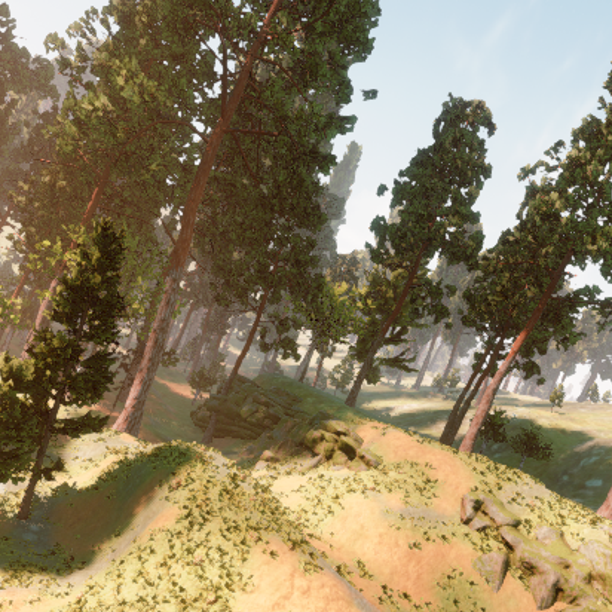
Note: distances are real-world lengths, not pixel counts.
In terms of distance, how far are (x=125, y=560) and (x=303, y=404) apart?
993 inches

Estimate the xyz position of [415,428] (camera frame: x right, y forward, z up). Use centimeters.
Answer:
(1305, 5560, -1489)

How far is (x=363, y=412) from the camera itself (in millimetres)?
44735

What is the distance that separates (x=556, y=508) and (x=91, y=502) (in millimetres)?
26603

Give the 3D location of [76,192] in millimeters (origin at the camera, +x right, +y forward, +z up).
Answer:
(-22775, 48736, 10894)

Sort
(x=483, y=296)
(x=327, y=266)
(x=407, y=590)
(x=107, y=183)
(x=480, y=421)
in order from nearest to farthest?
(x=407, y=590) → (x=480, y=421) → (x=483, y=296) → (x=107, y=183) → (x=327, y=266)

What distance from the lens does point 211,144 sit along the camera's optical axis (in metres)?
39.5

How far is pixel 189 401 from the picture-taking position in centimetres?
6042

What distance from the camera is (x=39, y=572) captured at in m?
20.2

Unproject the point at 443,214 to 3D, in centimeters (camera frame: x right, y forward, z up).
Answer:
(1203, 4333, 768)

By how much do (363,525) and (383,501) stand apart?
2155 millimetres

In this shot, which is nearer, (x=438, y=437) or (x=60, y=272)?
(x=60, y=272)

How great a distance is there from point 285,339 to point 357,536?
25355 mm

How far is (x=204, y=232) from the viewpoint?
2088 inches

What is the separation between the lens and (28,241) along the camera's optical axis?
47.1 metres

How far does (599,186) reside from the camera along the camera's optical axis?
33070 millimetres

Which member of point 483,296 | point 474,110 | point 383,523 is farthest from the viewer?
point 474,110

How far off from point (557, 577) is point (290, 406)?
26256 millimetres

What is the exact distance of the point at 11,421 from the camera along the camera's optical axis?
20789 mm

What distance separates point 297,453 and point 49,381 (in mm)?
18847

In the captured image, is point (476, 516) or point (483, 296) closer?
point (476, 516)

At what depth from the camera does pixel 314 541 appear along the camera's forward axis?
23.8m

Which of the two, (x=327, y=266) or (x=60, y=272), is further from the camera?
(x=327, y=266)
